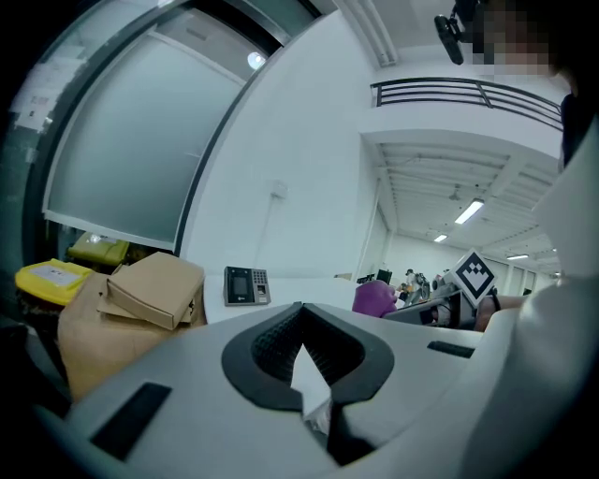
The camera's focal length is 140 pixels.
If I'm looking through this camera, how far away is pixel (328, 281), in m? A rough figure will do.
1.06 metres
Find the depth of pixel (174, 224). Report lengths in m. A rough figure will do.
0.66 metres
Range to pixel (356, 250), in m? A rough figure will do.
2.02 metres
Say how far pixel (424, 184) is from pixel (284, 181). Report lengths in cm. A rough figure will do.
294 centimetres
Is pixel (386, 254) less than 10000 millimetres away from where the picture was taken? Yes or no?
yes
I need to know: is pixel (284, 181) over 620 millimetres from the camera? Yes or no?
yes
